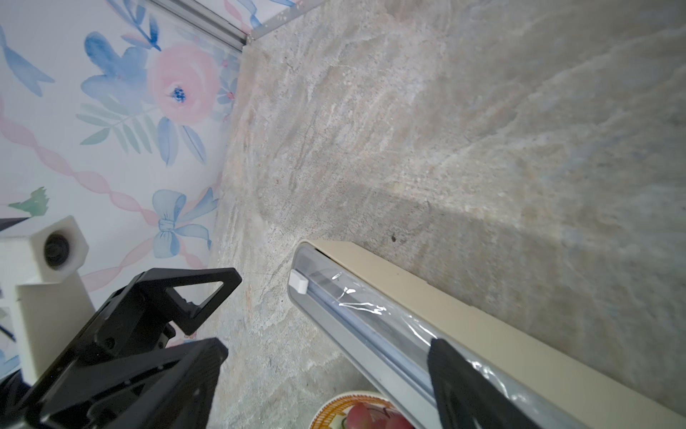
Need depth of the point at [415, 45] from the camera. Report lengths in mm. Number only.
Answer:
207
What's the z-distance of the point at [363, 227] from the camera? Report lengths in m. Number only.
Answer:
0.230
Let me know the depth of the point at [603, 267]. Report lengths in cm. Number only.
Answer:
12.4
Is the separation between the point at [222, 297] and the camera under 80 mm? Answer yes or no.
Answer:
no
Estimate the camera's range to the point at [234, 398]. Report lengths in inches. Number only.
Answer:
15.4
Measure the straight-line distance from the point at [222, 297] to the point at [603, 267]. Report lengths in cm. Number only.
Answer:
25.3
